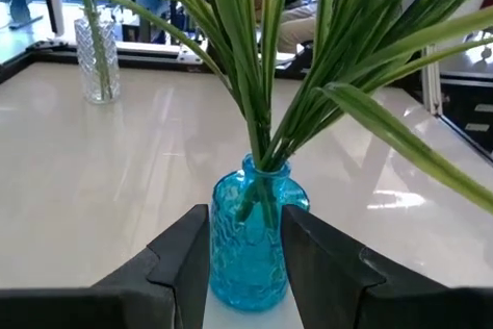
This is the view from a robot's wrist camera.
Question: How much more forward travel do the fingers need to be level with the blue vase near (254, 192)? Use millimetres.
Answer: 95

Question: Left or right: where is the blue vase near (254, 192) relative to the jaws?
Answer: right

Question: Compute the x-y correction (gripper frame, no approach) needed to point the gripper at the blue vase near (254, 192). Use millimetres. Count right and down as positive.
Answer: 14, 34

